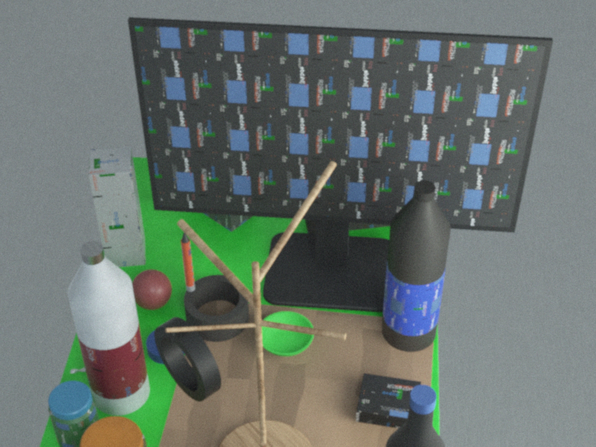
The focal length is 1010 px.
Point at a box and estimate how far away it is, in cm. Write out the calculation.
Location: (118, 205)
Opposite edges: (95, 210), (139, 203)
Span in pixels = √((139 − 95)² + (210 − 203)²) = 45 px
Real span ≈ 7.3 cm
Depth = focal length × real span / span in pixels = 1010 × 7.3 / 45 = 163.8 cm
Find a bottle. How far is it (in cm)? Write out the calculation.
Location: (415, 271)
Opposite edges: (387, 262), (445, 270)
Span in pixels = √((445 − 387)² + (270 − 262)²) = 59 px
Real span ≈ 8.6 cm
Depth = focal length × real span / span in pixels = 1010 × 8.6 / 59 = 147.2 cm
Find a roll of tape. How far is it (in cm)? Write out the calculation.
Location: (195, 357)
Opposite edges: (164, 323), (211, 394)
Span in pixels = √((211 − 164)² + (394 − 323)²) = 85 px
Real span ≈ 10.2 cm
Depth = focal length × real span / span in pixels = 1010 × 10.2 / 85 = 121.2 cm
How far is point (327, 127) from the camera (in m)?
1.510
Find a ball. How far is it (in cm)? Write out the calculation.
Location: (151, 289)
Opposite edges: (151, 270), (151, 309)
Span in pixels = 309 − 270 = 39 px
Real span ≈ 6.4 cm
Depth = focal length × real span / span in pixels = 1010 × 6.4 / 39 = 165.7 cm
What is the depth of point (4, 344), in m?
2.540
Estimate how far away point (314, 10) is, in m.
3.666
